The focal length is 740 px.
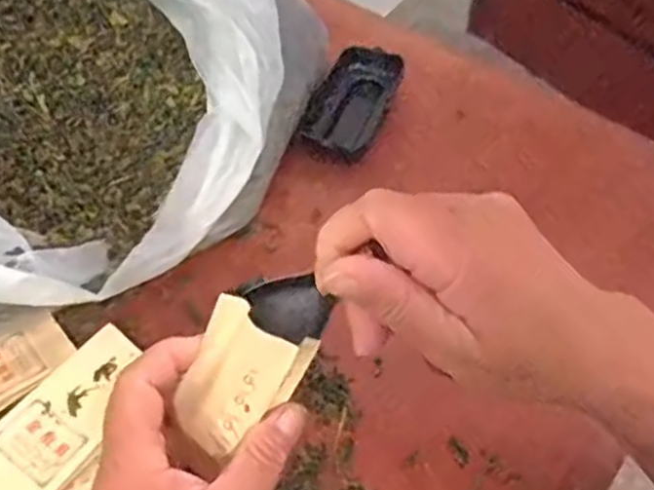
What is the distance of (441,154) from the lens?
542 millimetres

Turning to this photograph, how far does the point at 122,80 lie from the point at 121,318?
0.559ft

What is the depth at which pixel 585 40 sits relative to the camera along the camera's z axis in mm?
1481

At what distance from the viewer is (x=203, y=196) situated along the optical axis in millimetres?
442

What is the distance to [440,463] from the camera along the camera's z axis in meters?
0.409

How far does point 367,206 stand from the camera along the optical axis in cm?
26.6

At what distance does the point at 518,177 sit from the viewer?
0.529m

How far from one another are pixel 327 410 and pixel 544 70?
4.425ft

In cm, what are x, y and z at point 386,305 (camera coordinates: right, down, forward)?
(2.2, 2.2, 26.9)

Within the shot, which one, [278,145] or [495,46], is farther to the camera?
[495,46]

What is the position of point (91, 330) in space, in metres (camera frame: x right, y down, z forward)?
(-0.142, 0.052, 0.442)

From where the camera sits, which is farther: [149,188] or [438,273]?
[149,188]

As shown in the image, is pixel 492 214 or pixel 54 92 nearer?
pixel 492 214

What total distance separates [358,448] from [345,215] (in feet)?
0.620

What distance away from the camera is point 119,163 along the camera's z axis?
0.500m

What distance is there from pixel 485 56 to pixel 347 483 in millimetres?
1399

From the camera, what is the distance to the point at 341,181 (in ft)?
1.698

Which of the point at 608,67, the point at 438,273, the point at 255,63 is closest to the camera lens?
the point at 438,273

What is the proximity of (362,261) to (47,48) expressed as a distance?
1.177ft

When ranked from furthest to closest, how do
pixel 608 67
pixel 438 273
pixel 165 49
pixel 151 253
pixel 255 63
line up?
pixel 608 67 > pixel 165 49 > pixel 255 63 > pixel 151 253 > pixel 438 273

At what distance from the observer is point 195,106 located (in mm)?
480

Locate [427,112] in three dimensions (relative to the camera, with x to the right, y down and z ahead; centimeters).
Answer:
(7.6, -10.1, 56.1)

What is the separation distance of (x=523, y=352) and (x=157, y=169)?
11.75 inches
